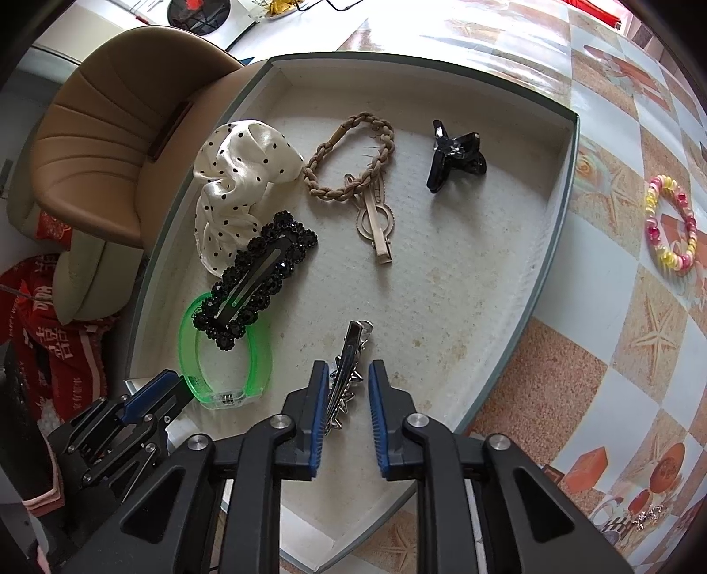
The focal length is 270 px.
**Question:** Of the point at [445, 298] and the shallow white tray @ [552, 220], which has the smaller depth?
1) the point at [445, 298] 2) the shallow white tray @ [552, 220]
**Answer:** 2

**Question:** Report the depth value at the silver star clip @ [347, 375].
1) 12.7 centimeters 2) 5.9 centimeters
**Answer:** 1

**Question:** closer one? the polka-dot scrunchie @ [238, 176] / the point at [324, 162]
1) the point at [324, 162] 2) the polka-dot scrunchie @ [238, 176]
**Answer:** 2

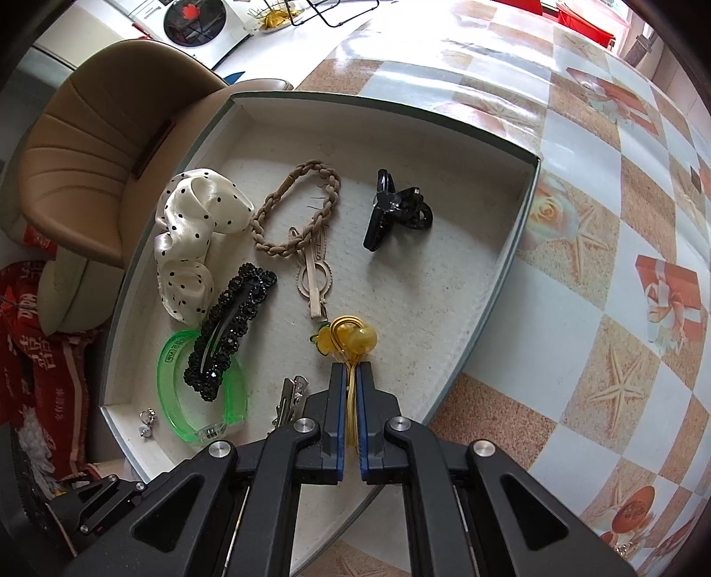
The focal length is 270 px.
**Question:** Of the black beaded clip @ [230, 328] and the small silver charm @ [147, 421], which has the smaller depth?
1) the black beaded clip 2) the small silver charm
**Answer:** 1

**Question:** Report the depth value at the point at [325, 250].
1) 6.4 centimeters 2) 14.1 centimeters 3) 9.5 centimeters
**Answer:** 2

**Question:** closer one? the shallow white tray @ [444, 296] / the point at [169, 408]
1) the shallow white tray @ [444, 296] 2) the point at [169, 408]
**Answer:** 1

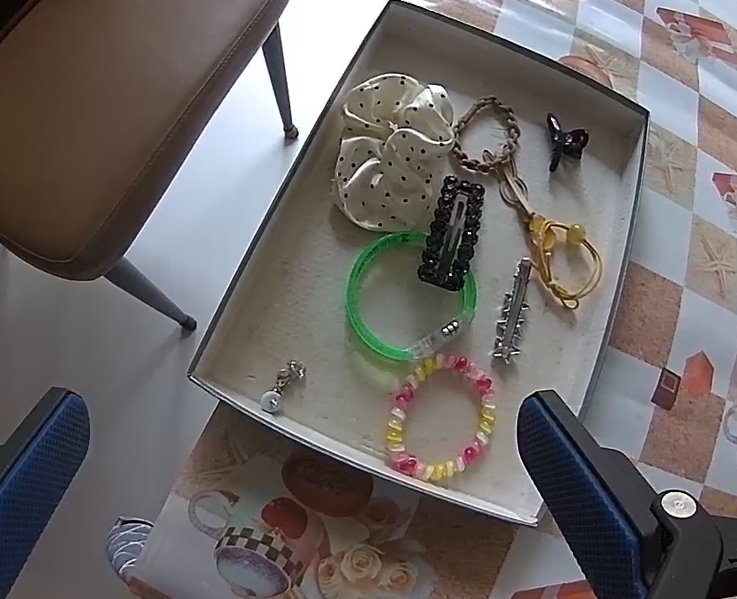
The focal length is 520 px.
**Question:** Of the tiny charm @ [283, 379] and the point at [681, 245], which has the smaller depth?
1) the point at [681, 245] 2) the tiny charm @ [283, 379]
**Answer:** 2

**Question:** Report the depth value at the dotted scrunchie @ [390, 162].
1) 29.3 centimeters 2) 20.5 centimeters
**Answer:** 1

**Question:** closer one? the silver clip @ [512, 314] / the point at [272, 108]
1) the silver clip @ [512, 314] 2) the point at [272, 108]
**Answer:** 1

